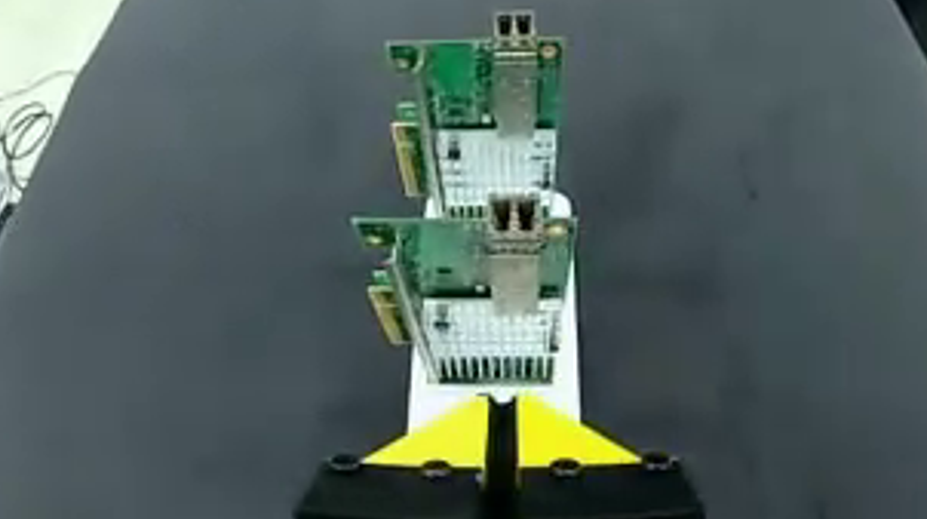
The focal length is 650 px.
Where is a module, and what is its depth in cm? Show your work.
Pixel: (477, 133)
Edge pixels: (395, 121), (561, 110)
Span in pixels = √((561 − 395)² + (121 − 110)²) = 166 px
Physical span ≈ 6.6 cm
Depth = focal length × physical span / span in pixels = 650 × 6.6 / 166 = 25.8 cm
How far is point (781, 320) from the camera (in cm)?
31.3
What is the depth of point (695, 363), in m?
0.301
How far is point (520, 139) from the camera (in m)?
0.259
